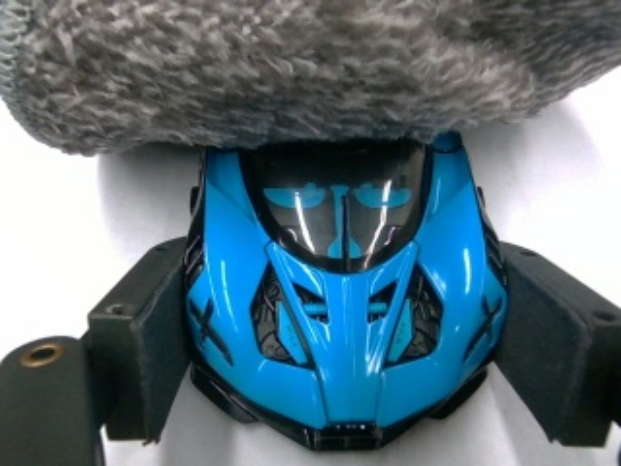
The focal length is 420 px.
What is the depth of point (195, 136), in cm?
8.0
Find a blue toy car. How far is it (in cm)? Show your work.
Location: (346, 299)
Edge pixels: (184, 304), (506, 284)
Size in the image = √((506 - 184)² + (304 - 284)²) = 323 px
Physical size ≈ 6.0 cm
Depth = focal length · physical size / size in the image = 420 · 6.0 / 323 = 7.8 cm
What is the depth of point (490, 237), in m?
0.08
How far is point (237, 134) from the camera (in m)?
0.08
